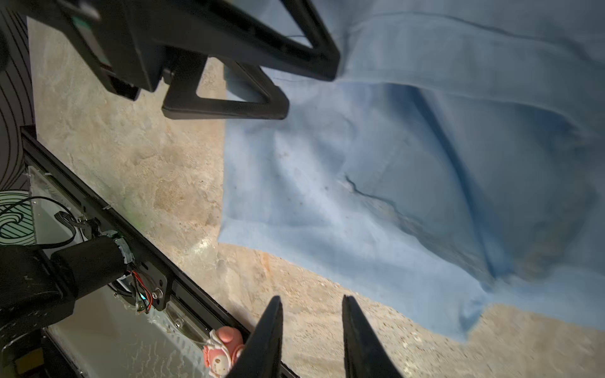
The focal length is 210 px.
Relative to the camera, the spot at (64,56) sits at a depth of 28.8 centimetres.
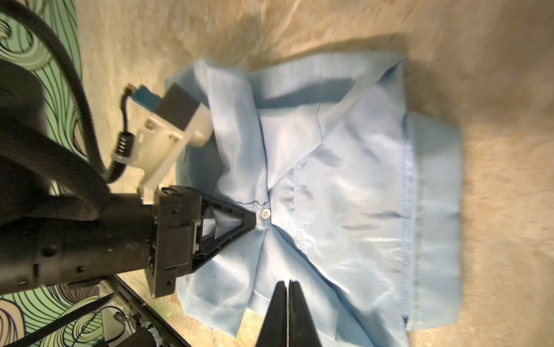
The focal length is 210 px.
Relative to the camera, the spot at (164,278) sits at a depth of 14.8 centimetres.
